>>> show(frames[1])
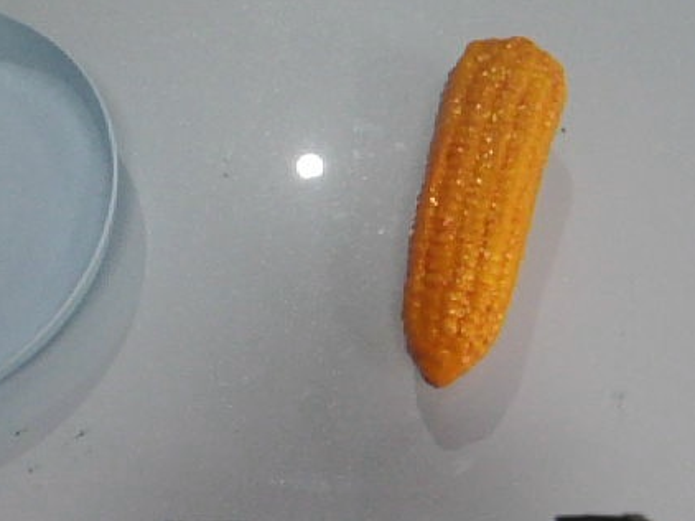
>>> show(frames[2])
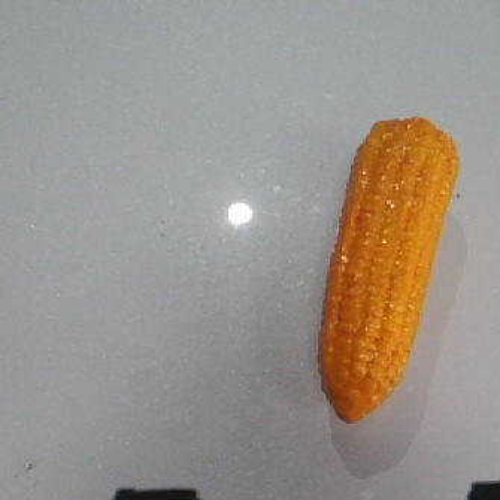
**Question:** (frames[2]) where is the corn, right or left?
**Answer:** right

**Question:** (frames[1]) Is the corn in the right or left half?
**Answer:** right

